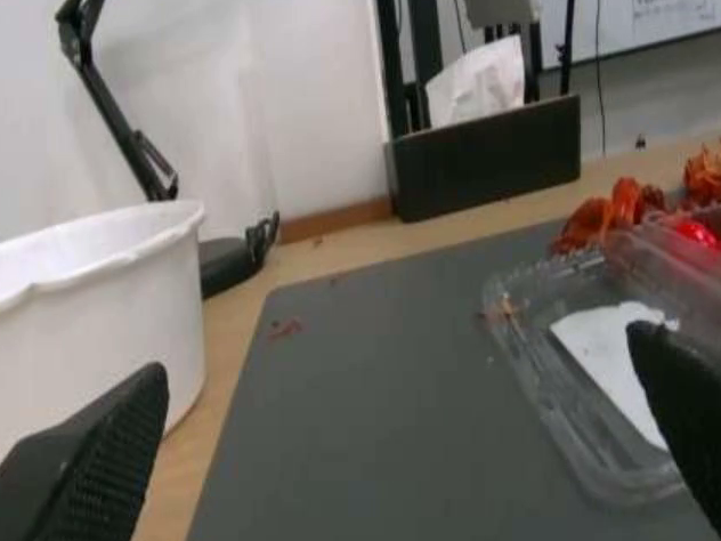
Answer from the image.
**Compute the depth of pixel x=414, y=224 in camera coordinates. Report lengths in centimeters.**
67.0 cm

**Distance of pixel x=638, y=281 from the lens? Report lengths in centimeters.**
34.8 cm

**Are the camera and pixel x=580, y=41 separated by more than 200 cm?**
yes

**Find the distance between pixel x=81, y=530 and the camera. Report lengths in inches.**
3.4 in

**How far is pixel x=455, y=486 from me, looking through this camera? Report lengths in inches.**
9.2 in

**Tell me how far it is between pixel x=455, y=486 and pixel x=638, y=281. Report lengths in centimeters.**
18.5 cm

